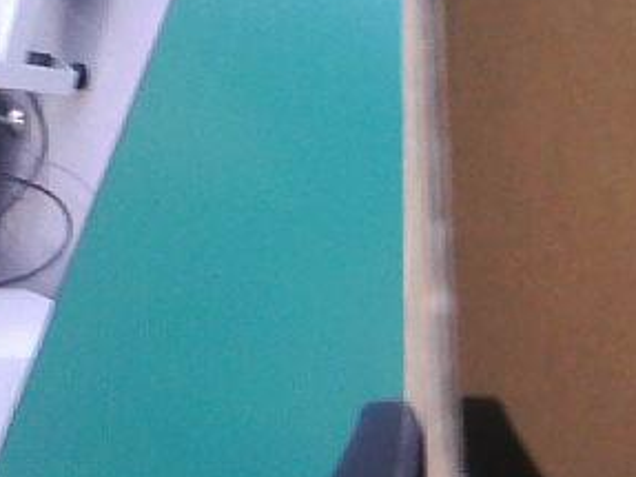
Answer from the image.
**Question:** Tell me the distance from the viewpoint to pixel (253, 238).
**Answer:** 53.6 cm, roughly.

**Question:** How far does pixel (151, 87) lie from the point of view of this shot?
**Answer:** Looks like 59.5 cm.

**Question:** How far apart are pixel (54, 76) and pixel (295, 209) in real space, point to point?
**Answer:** Around 180.7 cm, point to point.

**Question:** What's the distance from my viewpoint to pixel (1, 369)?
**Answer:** Somewhere near 173.3 cm.

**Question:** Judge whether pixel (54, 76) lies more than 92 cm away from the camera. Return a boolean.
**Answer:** true

